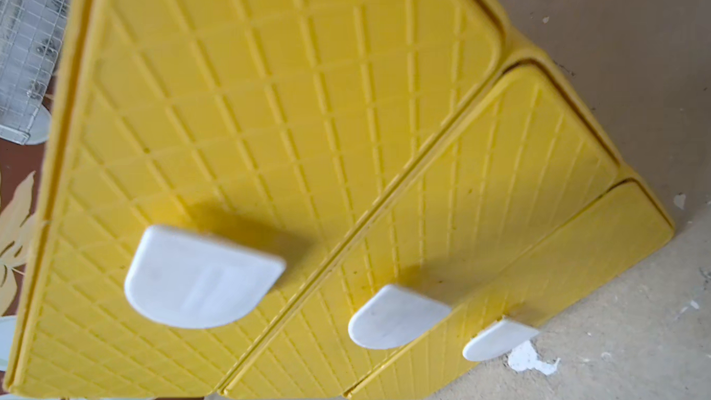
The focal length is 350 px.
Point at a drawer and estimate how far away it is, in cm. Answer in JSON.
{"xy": [520, 166], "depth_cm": 10.8}
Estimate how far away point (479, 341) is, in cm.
17.8
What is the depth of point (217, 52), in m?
0.067
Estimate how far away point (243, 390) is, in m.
0.173
